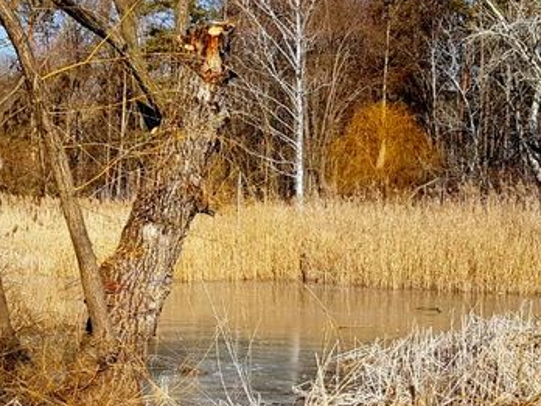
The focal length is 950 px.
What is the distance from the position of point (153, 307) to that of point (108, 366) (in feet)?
1.58

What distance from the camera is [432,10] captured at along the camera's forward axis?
3942cm

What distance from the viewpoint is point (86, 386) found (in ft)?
16.4

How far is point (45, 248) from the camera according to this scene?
1424 cm

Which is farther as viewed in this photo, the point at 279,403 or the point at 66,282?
the point at 66,282

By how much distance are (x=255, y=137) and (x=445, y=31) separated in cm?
811

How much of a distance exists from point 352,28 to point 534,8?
10651 mm

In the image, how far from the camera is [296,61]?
1016 inches

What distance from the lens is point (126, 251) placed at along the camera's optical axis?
17.5 feet

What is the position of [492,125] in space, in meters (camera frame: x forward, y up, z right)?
(37.01, 2.82, 7.98)

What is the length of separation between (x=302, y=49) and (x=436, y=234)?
11.5 metres

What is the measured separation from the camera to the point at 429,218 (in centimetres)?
1595

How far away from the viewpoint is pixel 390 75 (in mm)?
39476

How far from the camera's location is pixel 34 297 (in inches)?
383

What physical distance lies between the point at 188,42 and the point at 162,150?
61cm

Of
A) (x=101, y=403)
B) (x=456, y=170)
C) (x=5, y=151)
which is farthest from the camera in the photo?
(x=456, y=170)

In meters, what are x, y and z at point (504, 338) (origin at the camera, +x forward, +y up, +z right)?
(7.07, -0.96, 1.63)

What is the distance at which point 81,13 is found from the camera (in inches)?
212

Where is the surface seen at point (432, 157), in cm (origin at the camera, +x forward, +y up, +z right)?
(3507, 156, 560)

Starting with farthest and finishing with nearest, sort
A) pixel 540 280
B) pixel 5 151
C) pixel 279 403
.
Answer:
pixel 5 151
pixel 540 280
pixel 279 403

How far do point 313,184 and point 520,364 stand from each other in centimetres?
2619

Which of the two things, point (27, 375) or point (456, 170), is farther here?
point (456, 170)
